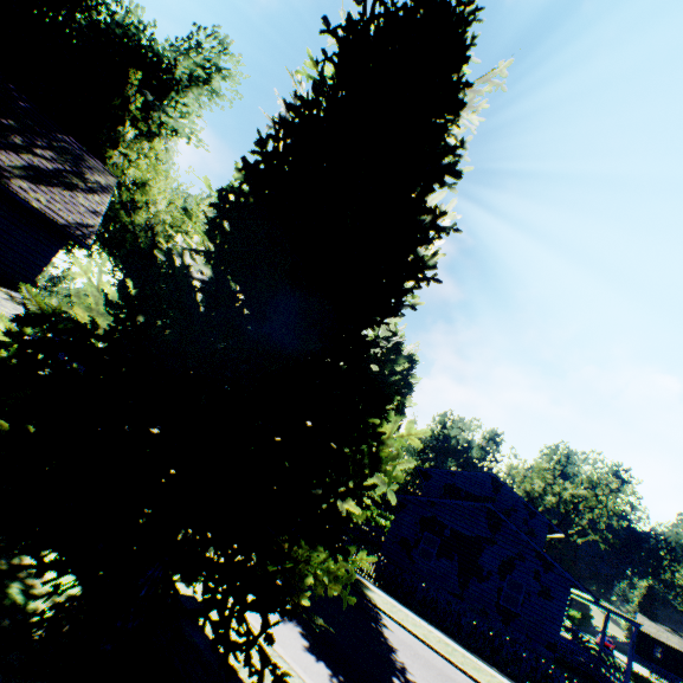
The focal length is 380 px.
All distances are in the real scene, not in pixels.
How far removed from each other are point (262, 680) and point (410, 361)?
51318mm

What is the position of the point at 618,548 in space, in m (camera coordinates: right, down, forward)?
(56.58, 42.31, 75.51)

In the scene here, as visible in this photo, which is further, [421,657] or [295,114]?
[421,657]

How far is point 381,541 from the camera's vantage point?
39651mm

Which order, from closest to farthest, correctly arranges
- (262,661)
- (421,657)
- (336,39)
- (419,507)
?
1. (262,661)
2. (336,39)
3. (421,657)
4. (419,507)

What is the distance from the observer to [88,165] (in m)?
16.5

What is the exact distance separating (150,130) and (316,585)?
2660 centimetres

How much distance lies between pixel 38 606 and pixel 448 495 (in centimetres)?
3181

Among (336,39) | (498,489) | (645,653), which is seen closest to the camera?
(336,39)

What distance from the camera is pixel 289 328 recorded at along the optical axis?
5145 millimetres

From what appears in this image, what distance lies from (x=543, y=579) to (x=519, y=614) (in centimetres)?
236

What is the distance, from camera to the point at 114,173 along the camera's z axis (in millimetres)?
17883

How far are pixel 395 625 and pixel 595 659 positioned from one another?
21.7 m

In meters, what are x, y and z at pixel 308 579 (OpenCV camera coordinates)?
(-0.60, 4.39, 6.97)

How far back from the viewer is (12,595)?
6233 mm

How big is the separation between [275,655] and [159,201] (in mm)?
19695

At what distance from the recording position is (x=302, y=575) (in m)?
6.36

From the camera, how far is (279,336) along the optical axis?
568 centimetres

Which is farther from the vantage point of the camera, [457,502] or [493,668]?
[457,502]

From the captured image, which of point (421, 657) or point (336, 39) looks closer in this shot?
point (336, 39)

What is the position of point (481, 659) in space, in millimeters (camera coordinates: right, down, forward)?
(5837, 13261, 15526)

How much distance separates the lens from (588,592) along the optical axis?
64.9 ft

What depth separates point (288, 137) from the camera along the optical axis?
8797mm
